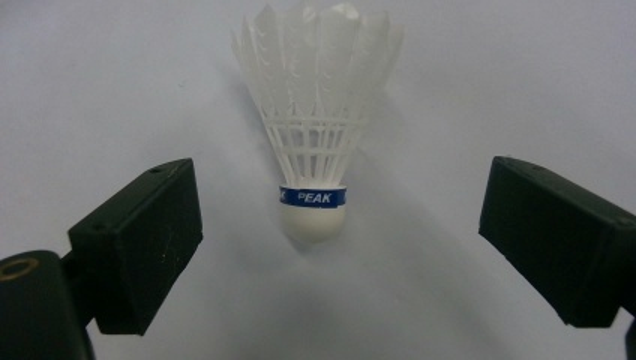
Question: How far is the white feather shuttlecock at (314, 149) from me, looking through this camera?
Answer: Approximately 114 millimetres.

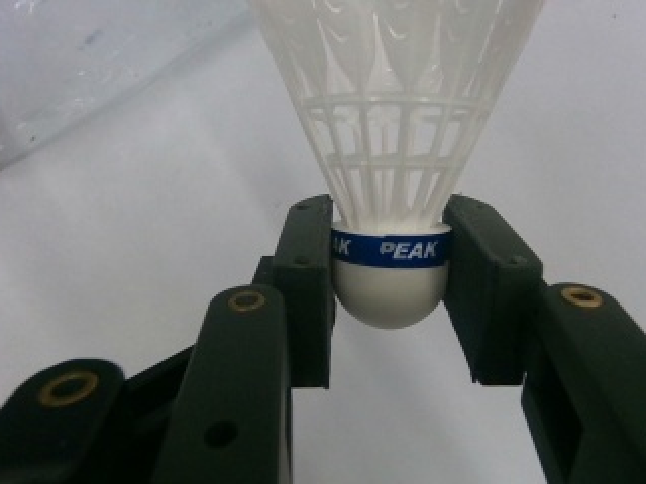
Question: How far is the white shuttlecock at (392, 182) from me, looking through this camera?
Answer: Approximately 83 millimetres.

